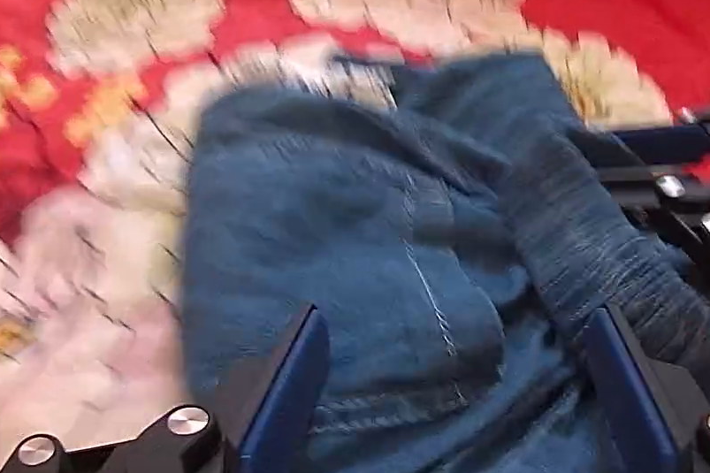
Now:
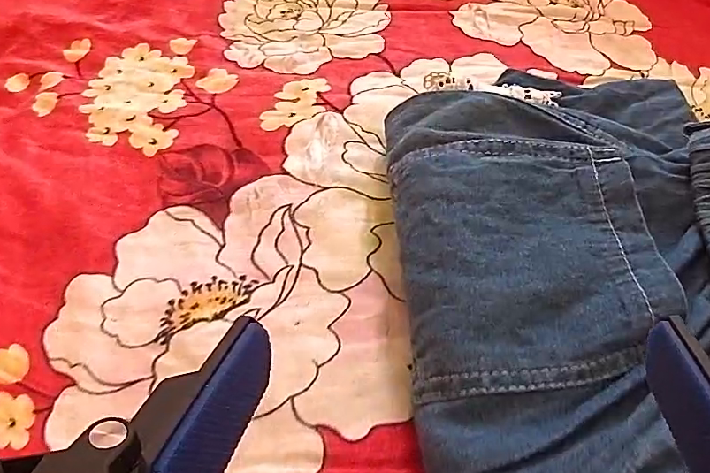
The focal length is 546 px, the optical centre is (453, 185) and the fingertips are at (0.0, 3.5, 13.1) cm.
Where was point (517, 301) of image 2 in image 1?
[302, 326]
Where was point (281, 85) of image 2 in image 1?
[96, 90]
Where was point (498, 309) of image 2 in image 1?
[279, 337]
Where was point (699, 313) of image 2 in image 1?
[521, 346]
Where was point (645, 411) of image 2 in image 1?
out of view
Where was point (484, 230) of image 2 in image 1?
[272, 243]
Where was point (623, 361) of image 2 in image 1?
[408, 407]
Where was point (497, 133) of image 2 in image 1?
[299, 132]
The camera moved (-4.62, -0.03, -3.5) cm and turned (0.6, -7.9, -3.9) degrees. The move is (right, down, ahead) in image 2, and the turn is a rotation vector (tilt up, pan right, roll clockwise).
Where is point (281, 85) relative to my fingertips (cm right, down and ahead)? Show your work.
Match in image 1: (96, 90)
Lens distortion: too large to triangulate
Depth by eye ~ 28.2 cm
Right of the camera ~ -9.3 cm
Down from the camera ~ -5.4 cm
Offset = (right, down, depth) - fingertips = (-9.3, -5.4, 28.2) - (0.0, 3.5, 13.1) = (-9.3, -8.9, 15.1) cm
Between the fingers? no
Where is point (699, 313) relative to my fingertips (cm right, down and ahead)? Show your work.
Match in image 1: (521, 346)
Lens distortion: too large to triangulate
Depth by eye ~ 16.9 cm
Right of the camera ~ 8.4 cm
Down from the camera ~ 4.4 cm
Offset = (right, down, depth) - fingertips = (8.4, 4.4, 16.9) - (0.0, 3.5, 13.1) = (8.4, 0.9, 3.8) cm
Between the fingers? no
